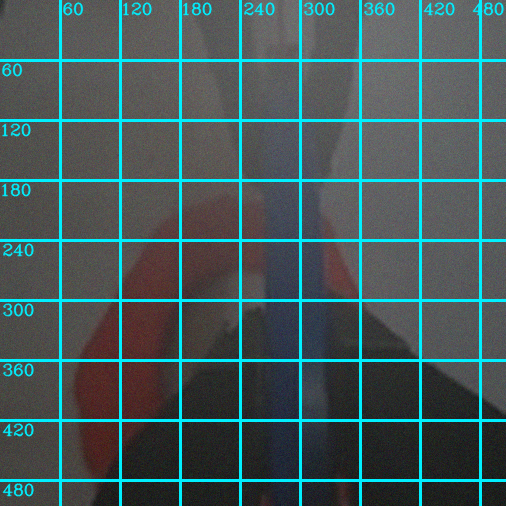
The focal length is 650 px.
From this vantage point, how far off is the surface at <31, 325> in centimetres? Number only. 24.1
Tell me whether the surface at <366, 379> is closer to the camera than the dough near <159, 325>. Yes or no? yes
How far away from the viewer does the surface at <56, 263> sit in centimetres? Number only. 24.8
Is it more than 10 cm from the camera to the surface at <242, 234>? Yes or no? yes
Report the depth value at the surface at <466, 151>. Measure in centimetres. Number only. 26.1
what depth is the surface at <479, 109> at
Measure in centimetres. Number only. 26.7
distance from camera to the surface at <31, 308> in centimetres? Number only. 24.3
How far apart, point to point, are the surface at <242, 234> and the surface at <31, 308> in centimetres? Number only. 8.1
